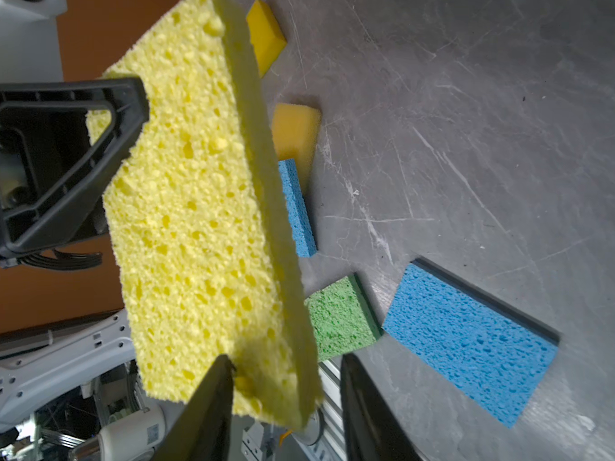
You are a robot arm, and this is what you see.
Q: Relative to the gripper's current aim, how far over and up or down is the small yellow block seen at 267,37? Report lengths in mm.
A: left by 21 millimeters / up by 83 millimeters
Q: What is the forward (approach-axis) distance from the jaw tips to the blue sponge seen at 482,344? Report lengths in mm.
A: 110 millimeters
Q: What's the offset between my fingertips and the small yellow sponge seen at 213,294, per axis of my own frame? Report lengths in mm.
A: left by 23 millimeters / up by 16 millimeters / forward by 14 millimeters
Q: Is the blue sponge seen at 482,344 sitting left or right of the fingertips?
A: right
Q: Are the gripper fingertips closer than 400 millimeters to the green sponge seen at 345,324? True or false?
A: true
Q: Along the approach vector, what's the offset from the TCP to the small yellow block seen at 267,37? Report lengths in mm.
A: 430 millimeters
